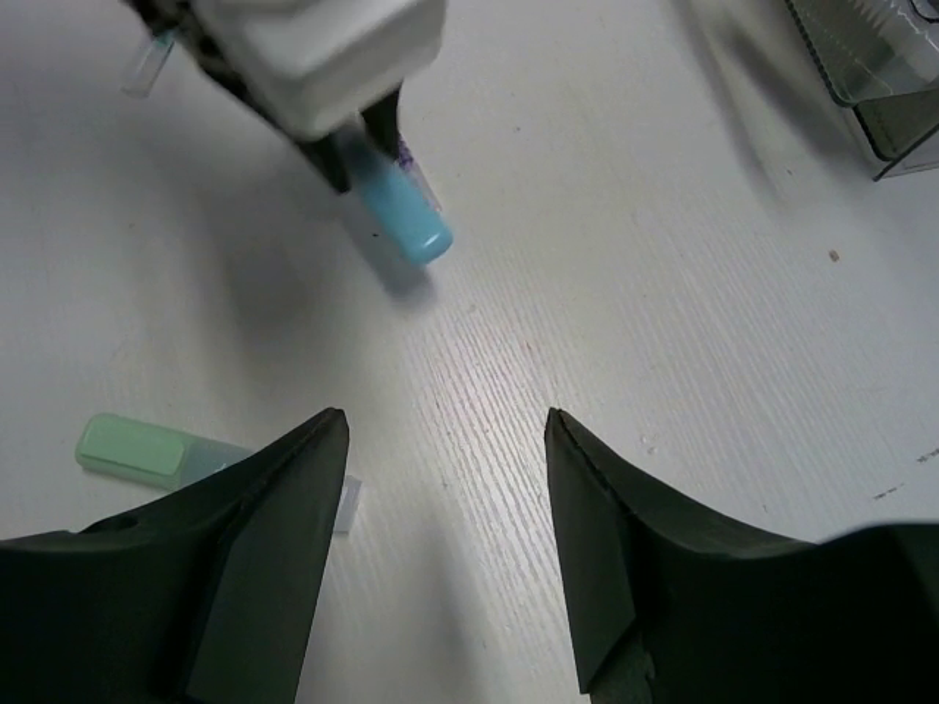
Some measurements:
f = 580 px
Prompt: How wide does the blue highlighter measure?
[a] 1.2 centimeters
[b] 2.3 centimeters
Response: b

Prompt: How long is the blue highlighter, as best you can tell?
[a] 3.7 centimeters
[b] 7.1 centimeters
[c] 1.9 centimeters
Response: b

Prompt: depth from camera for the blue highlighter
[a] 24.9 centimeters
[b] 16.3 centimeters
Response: a

